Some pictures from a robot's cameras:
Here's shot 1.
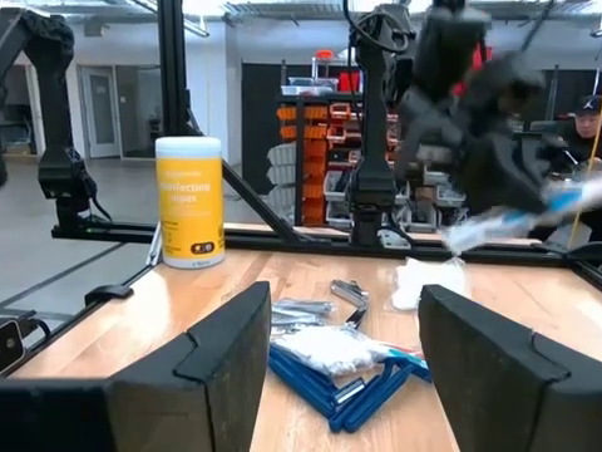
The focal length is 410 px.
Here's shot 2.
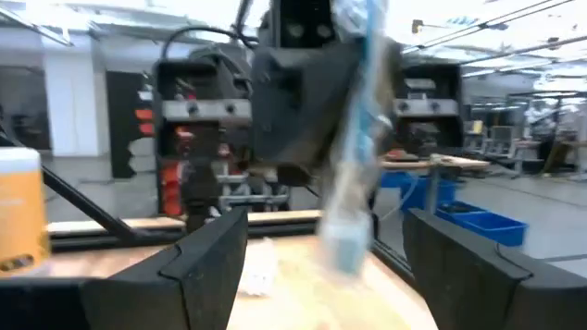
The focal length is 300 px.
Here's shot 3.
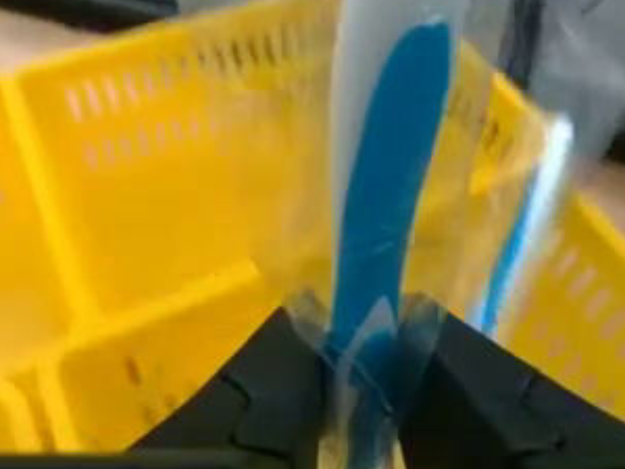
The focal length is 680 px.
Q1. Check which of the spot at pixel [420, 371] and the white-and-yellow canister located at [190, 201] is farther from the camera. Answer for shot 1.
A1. The white-and-yellow canister located at [190, 201].

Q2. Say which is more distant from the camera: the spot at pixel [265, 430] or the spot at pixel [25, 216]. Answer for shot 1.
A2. The spot at pixel [25, 216].

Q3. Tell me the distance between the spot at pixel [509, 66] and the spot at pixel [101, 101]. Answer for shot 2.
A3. Approx. 700.2cm.

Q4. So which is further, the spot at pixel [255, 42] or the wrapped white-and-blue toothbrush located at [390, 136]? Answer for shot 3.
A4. The spot at pixel [255, 42].

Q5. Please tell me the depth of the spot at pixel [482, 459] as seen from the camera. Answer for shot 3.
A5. Approx. 6.7cm.

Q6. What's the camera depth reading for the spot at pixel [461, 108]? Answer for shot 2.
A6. Approx. 18.7cm.

